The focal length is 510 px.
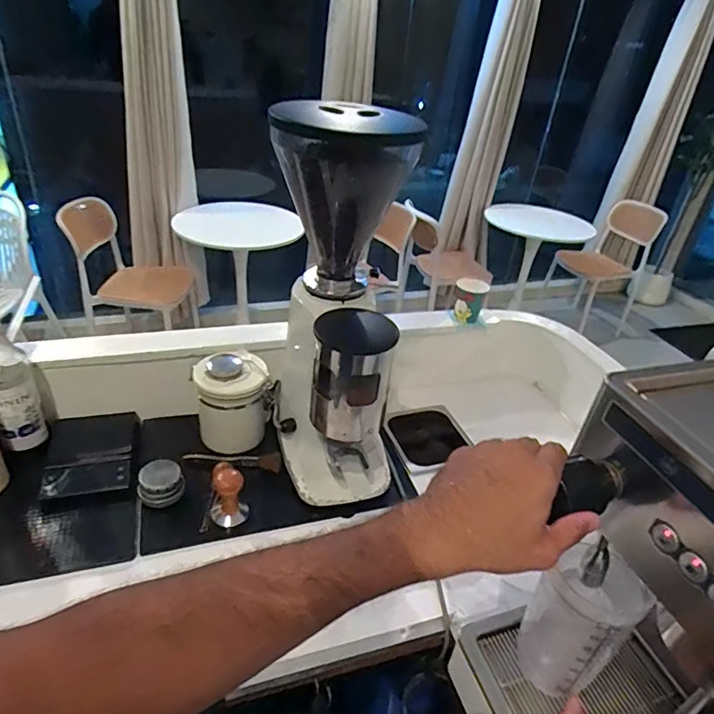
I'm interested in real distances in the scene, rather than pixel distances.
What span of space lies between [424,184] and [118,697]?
104.65 inches

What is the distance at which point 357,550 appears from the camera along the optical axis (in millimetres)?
314

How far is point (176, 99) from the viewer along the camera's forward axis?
2.241 metres

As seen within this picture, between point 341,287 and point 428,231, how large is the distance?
1.625 m

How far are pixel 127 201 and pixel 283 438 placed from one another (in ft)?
6.252

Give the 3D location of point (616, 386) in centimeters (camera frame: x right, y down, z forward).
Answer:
(20.5, 2.3, 40.4)

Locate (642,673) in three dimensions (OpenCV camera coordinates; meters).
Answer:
(0.306, 0.340, 0.548)

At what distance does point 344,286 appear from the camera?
78.0 cm

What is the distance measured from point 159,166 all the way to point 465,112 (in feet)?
5.080

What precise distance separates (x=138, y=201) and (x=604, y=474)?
2.342 m

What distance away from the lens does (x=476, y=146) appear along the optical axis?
2380 millimetres

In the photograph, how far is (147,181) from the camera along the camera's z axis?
2242 mm

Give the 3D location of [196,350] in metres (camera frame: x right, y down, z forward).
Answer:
(-0.276, -0.012, 0.878)

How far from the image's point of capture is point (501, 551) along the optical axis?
0.327 meters

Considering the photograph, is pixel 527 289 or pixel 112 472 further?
pixel 527 289

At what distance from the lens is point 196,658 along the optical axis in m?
0.287

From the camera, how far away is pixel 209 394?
2.728 feet

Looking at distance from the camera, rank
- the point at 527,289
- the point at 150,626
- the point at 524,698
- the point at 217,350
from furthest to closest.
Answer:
the point at 527,289 → the point at 217,350 → the point at 524,698 → the point at 150,626

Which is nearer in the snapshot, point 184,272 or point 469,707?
point 469,707

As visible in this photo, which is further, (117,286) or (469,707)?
(117,286)

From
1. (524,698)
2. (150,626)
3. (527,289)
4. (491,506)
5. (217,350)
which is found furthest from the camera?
(527,289)

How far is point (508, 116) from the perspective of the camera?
7.537ft

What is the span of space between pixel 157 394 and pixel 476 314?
2.095 ft
